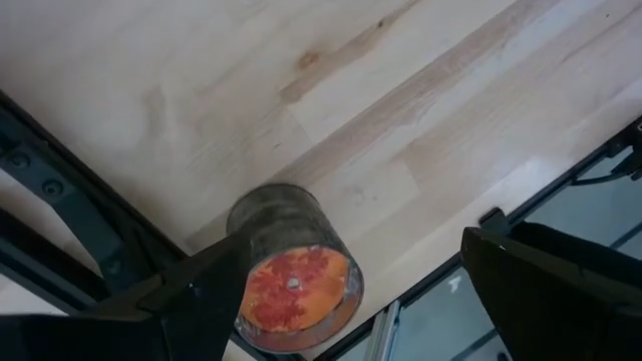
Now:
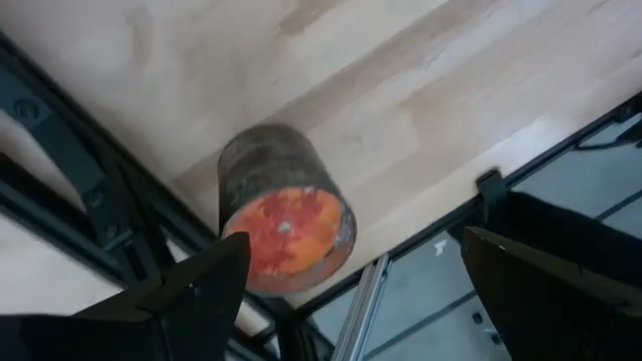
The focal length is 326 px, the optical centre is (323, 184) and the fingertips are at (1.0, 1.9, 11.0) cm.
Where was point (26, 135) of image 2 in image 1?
[50, 211]
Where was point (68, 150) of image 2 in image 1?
[88, 222]
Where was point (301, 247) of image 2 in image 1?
[310, 301]
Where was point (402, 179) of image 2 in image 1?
[406, 225]
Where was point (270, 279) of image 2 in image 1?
[281, 335]
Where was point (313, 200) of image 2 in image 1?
[319, 256]
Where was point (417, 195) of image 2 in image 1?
[423, 238]
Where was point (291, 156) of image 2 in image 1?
[296, 214]
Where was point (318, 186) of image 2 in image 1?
[323, 243]
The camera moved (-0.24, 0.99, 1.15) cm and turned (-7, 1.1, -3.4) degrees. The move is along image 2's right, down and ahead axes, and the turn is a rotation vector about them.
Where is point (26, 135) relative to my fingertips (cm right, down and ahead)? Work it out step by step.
In image 1: (50, 211)
Lens distortion: small
Corrected for the turn = (50, 211) rotated by (7, -1.1, 3.4) degrees = (39, 155)
Shift in y = 155 - 135 = 20 px
Pixels from centre = 155 - 184 = -29 px
Depth = (focal length * move down - pixels from centre * move ahead) / shift = (326 * 0.99 - (-29) * 1.15) / 20 = (322.74 - (-33.35)) / 20 = 356.09 / 20 = 17.8 cm
Right of the camera ~ -16.4 cm
Down from the camera ~ -2.7 cm
Offset = (right, down, depth) - fingertips = (-16.4, -2.7, 17.8) - (1.0, 1.9, 11.0) = (-17.4, -4.6, 6.8) cm
Would the fingertips close on that exact spot? no
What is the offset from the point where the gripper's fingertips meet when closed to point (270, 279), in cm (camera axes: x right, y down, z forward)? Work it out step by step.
In image 1: (281, 335)
Lens distortion: small
Corrected for the turn = (281, 335) rotated by (7, -1.1, 3.4) degrees = (269, 287)
Shift in y = 287 - 279 = 8 px, too small to triangulate
Depth ~ 19.2 cm
Right of the camera = (x - centre x) * depth / focal length = (270 - 323) * 19.2 / 326 = -3.1 cm
Down from the camera = (y - centre y) * depth / focal length = (279 - 184) * 19.2 / 326 = 5.6 cm
Offset = (right, down, depth) - fingertips = (-3.1, 5.6, 19.2) - (1.0, 1.9, 11.0) = (-4.1, 3.7, 8.2) cm
Would the fingertips close on that exact spot? no
